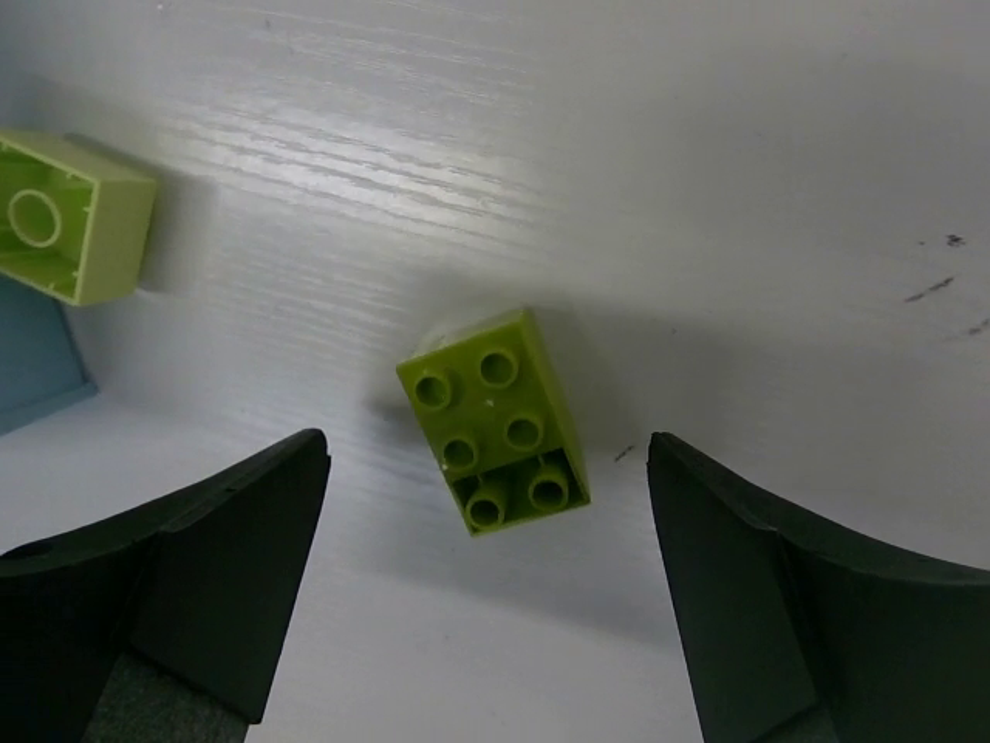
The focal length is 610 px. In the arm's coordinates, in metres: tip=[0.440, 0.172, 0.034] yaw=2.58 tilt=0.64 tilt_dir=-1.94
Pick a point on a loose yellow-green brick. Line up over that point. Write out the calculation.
Loose yellow-green brick: pixel (492, 423)
Where the gripper would land: (485, 445)
Error right in the picture ≈ 0.003 m
Error up in the picture ≈ 0.008 m
Picture right, in the arm's axes = (cos(yaw), sin(yaw)) = (cos(2.58), sin(2.58)) = (-0.846, 0.533)
Picture up, in the arm's axes = (-sin(yaw), cos(yaw)) = (-0.533, -0.846)
Move = error right × picture right + error up × picture up = 0.003 × (-0.846, 0.533) + 0.008 × (-0.533, -0.846) = (-0.007, -0.005) m
Goal = tip + move = (0.440, 0.172) + (-0.007, -0.005) = (0.433, 0.167) m
Length of the move = √((-0.007)² + (-0.005)²) = 0.009 m
Already lined up (within 0.02 m)? 0.009 < 0.02, so yes
